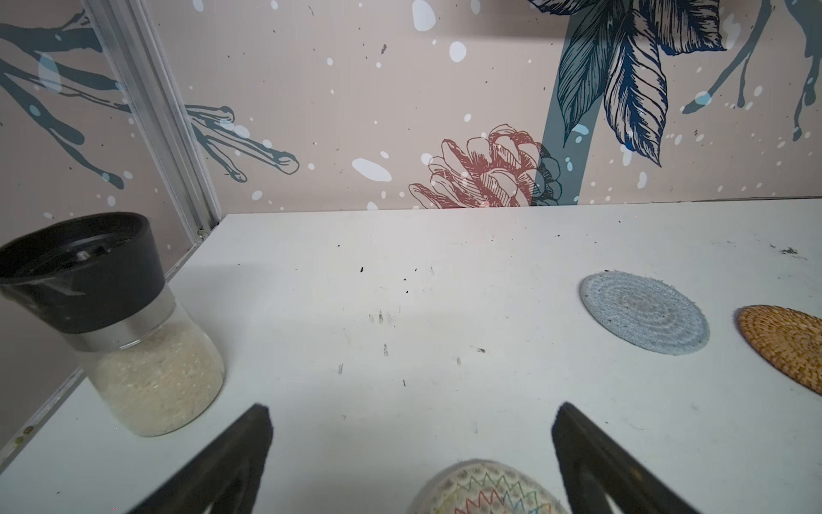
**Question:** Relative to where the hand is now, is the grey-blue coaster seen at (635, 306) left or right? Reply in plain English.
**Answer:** With respect to the fingers, the grey-blue coaster seen at (635, 306) is located on the right.

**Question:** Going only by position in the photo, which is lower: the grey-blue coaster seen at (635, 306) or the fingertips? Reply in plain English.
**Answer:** The fingertips are lower in the photo.

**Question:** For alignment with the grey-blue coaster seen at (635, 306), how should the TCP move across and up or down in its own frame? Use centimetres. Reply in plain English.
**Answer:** To line the gripper up with the grey-blue coaster seen at (635, 306) in its own frame, it should move 22.9 centimetres right and 9.0 centimetres down.

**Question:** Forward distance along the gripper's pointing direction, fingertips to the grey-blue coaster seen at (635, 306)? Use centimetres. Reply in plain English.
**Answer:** Counting only the direction the gripper points, the grey-blue coaster seen at (635, 306) is ahead of the jaw tips by 17.5 centimetres.

